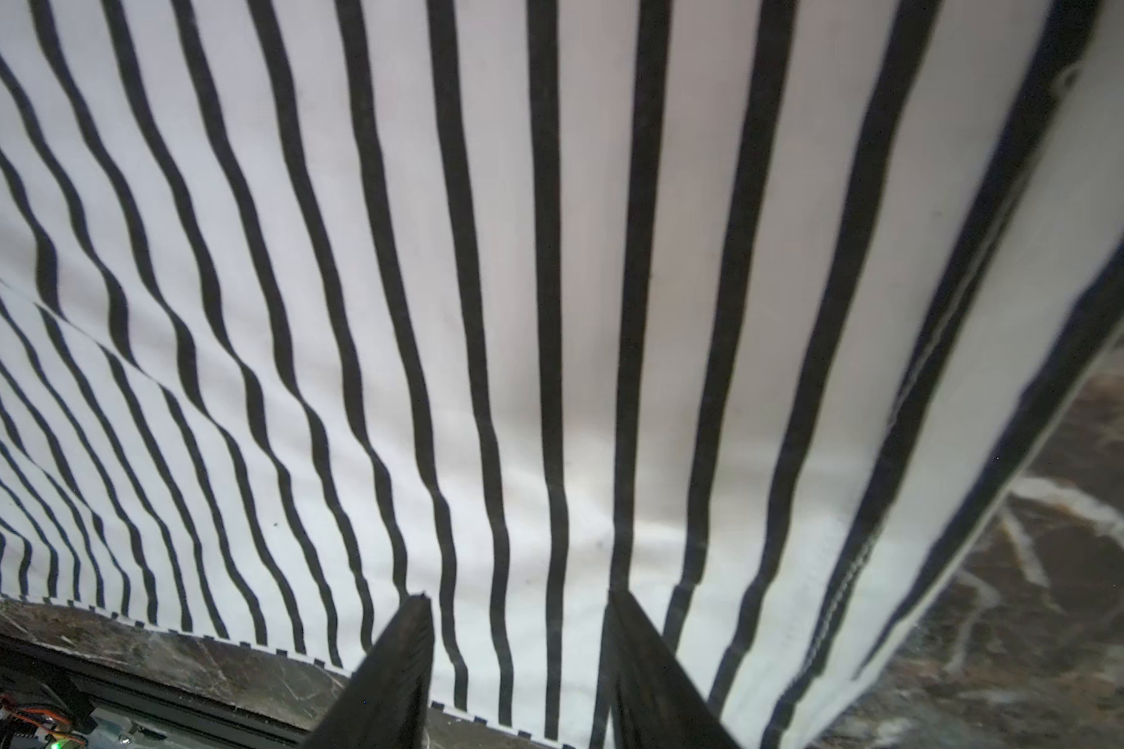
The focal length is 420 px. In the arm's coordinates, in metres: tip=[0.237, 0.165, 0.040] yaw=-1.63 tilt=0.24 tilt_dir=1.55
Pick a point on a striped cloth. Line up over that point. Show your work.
Striped cloth: at (509, 308)
Where the gripper would land: (547, 509)
Gap right in the image ≈ -0.010 m
Gap up in the image ≈ 0.056 m
Image right, in the arm's axes = (cos(yaw), sin(yaw)) = (cos(-1.63), sin(-1.63)) = (-0.059, -0.998)
Image up, in the arm's axes = (-sin(yaw), cos(yaw)) = (0.998, -0.059)
Move = gap right × image right + gap up × image up = -0.010 × (-0.059, -0.998) + 0.056 × (0.998, -0.059) = (0.056, 0.007) m
Goal = tip + move = (0.237, 0.165) + (0.056, 0.007) = (0.293, 0.172) m
Distance to move = √(0.056² + 0.007²) = 0.056 m
Lined up to begin with (within 0.02 m)? 0.056 ≥ 0.02, so no
